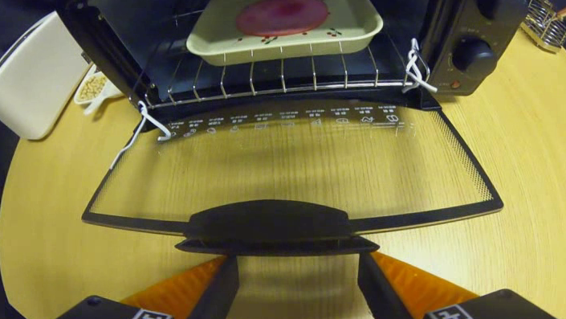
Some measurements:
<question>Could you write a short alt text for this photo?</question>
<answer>A robot gripper faces an open toaster oven with a pale green tray holding a reddish item on its rack.</answer>
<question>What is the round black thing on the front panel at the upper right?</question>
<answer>It is a control knob on the appliance.</answer>
<question>What's the range from the camera to the spot at (256, 128) in cm?</question>
<answer>24.3 centimetres from the camera.</answer>
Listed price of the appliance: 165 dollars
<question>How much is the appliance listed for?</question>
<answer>165 dollars</answer>
<question>What distance separates the spot at (344, 119) from the camera in cm?</question>
<answer>Approximately 23.3 centimetres.</answer>
<question>In this picture, how far from the camera is the toaster oven located at (287, 14) in cm?</question>
<answer>18.6 centimetres, roughly.</answer>
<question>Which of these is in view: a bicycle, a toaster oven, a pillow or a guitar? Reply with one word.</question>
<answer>Oven</answer>
